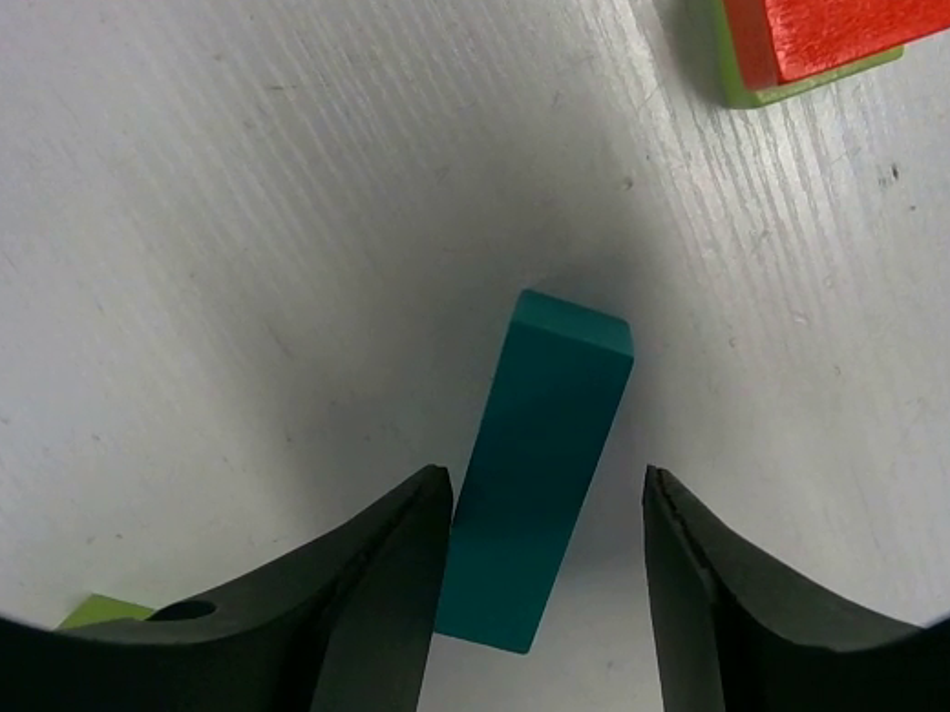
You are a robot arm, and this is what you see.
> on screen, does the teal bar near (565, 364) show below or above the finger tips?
above
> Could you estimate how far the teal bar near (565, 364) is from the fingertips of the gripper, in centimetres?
2.9 cm
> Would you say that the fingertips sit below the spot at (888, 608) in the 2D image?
no
